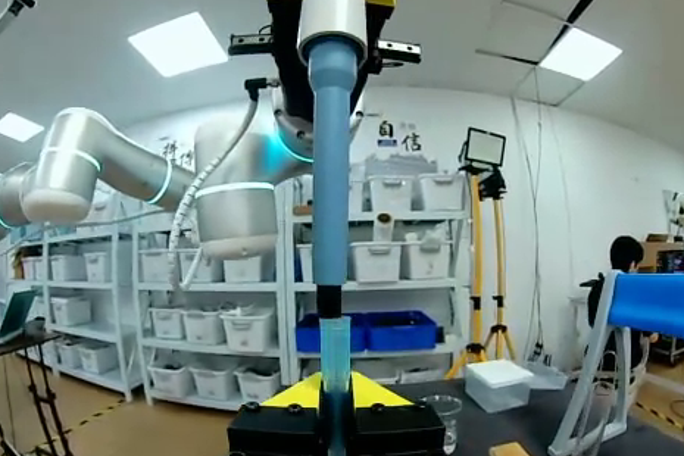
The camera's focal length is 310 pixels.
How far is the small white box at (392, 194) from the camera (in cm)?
196.6
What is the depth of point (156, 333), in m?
2.021
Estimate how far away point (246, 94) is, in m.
2.464
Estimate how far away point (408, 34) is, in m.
1.691
